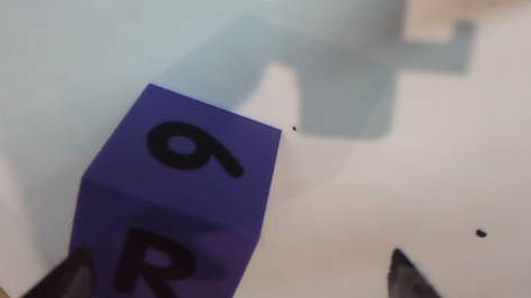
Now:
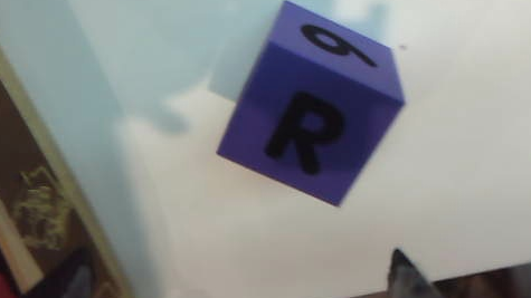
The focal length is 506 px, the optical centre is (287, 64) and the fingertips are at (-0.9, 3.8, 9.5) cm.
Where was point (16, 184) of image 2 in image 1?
out of view
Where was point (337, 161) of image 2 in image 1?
[197, 295]
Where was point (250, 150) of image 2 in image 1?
[98, 284]
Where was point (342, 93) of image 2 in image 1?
[184, 229]
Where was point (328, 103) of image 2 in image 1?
[169, 238]
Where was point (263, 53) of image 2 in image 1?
[81, 189]
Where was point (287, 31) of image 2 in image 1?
[123, 151]
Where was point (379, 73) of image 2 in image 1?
[242, 185]
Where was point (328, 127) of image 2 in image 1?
[176, 262]
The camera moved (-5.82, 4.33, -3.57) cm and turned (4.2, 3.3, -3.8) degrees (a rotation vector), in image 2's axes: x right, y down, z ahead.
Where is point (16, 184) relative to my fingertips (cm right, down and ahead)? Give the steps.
Match in image 1: out of view, so can't triangulate
Depth: about 22.8 cm
Right of the camera = (x - centre x) * depth / focal length = (16 - 287) * 22.8 / 506 = -12.2 cm
Down from the camera = (y - centre y) * depth / focal length = (184 - 64) * 22.8 / 506 = 5.4 cm
From the fingertips = (right, down, depth) - fingertips = (-12.2, 5.4, 22.8) - (-0.9, 3.8, 9.5) = (-11.3, 1.6, 13.3) cm
Between the fingers? no
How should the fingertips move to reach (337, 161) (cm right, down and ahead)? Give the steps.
Match in image 1: (197, 295)
Lens distortion: small
Without the rotation = (197, 295) rotated by (-4.2, -3.3, 3.8) degrees = (145, 337)
Shift in x = 145 - 337 = -192 px
Pixels from centre = 145 - 287 = -142 px
Depth = (focal length * move right - pixels from centre * move ahead) / shift = (506 * (-5.82) - (-142) * (-3.57)) / (-192) = (-2944.92 - 506.94) / (-192) = -3451.86 / (-192) = 18.0 cm
Right of the camera = (x - centre x) * depth / focal length = (337 - 287) * 18.0 / 506 = 1.8 cm
Down from the camera = (y - centre y) * depth / focal length = (161 - 64) * 18.0 / 506 = 3.5 cm
From the fingertips = (right, down, depth) - fingertips = (1.8, 3.5, 18.0) - (-0.9, 3.8, 9.5) = (2.7, -0.3, 8.5) cm
Between the fingers? no
